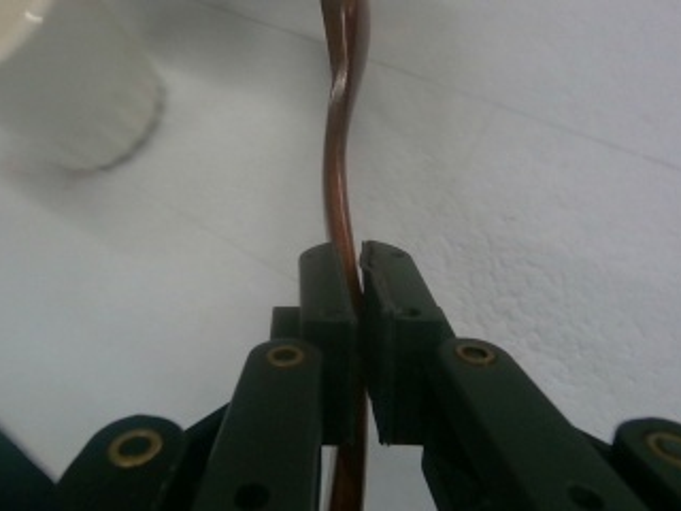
The range from the camera to pixel column 7, row 73 is 14cm.
The cup at column 28, row 73 sits 14cm from the camera.
Of pixel column 488, row 469 and pixel column 533, row 128, nearest the camera position is pixel column 488, row 469.
Between pixel column 471, row 111 and pixel column 7, row 73, the distance is 16cm.
The camera is separated from pixel column 526, row 118 by 17cm.
